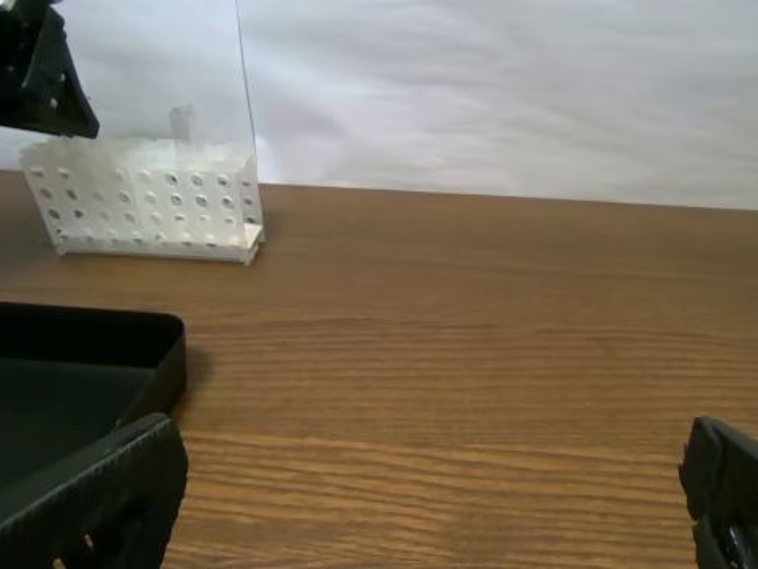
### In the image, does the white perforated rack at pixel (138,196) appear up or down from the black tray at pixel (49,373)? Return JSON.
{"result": "up"}

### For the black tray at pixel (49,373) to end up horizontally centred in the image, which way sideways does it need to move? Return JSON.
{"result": "right"}

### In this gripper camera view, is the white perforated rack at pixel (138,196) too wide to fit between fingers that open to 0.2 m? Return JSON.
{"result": false}

